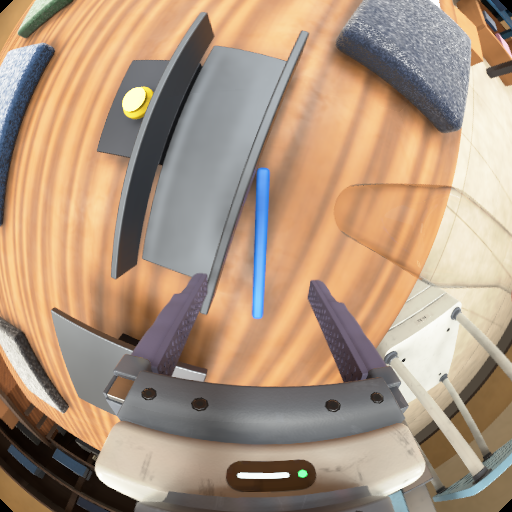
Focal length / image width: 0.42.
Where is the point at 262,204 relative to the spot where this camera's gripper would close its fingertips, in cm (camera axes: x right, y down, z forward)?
(0.5, -7.8, 5.0)

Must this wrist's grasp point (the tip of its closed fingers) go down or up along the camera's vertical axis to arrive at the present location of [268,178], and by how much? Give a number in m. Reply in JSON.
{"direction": "up", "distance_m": 0.105}

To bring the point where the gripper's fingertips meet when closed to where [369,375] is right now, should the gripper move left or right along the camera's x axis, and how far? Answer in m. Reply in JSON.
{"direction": "right", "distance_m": 0.044}

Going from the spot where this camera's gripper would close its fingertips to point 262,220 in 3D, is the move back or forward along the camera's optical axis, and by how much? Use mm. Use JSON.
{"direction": "forward", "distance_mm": 55}

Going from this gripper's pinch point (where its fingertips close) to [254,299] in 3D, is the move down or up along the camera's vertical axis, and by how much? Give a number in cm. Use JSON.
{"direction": "down", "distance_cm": 2.8}

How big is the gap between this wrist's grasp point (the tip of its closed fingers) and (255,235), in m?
0.078

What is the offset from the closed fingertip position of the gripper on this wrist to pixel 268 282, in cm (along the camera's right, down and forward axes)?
(1.3, 0.8, 9.2)

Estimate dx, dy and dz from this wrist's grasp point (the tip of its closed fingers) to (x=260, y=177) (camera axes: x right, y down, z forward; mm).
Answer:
(2, -105, 42)

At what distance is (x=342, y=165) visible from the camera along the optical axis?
215mm

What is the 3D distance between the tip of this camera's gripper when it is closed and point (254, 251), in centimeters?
7.4

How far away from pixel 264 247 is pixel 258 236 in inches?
0.55

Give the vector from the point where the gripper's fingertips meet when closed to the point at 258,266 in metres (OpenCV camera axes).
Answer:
(0.001, -0.013, 0.071)

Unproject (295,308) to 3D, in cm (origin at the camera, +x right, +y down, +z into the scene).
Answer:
(5.2, 6.9, 26.9)

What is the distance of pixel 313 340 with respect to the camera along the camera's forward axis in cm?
28.6

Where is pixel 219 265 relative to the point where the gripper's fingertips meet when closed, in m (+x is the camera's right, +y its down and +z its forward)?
(-0.032, -0.017, 0.005)

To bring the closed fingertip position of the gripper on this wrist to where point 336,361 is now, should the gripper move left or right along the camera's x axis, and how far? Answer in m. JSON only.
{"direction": "right", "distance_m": 0.040}

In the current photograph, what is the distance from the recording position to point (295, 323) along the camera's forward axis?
27.6cm

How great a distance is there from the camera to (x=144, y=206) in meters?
0.193

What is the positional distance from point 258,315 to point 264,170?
16.9 cm
